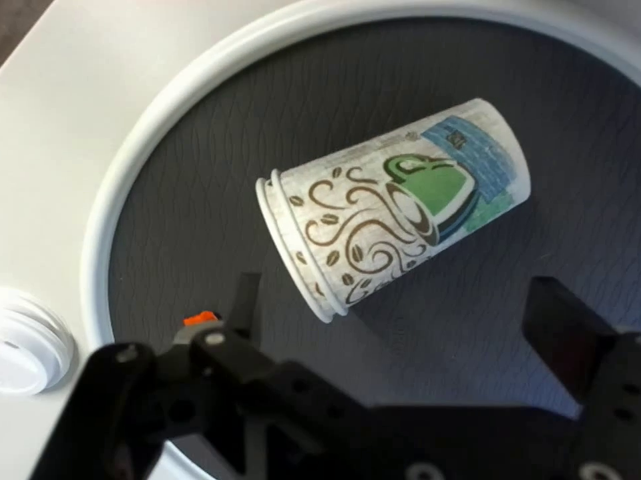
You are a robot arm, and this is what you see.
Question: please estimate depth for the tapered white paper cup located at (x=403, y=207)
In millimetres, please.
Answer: 206 millimetres

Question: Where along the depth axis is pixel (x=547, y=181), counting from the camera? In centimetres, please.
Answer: 30 centimetres

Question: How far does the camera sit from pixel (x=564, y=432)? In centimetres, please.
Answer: 9 centimetres

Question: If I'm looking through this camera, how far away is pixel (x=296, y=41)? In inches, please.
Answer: 11 inches

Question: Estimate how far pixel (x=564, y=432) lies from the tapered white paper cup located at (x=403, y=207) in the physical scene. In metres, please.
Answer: 0.13 metres

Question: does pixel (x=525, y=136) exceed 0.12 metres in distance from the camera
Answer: yes

